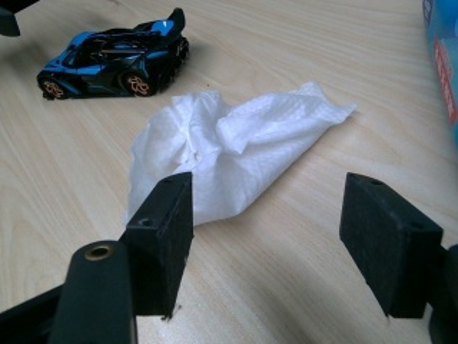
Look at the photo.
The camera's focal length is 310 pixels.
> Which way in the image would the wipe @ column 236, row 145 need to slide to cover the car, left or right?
Left
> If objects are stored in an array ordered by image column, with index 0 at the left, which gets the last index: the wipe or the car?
The wipe
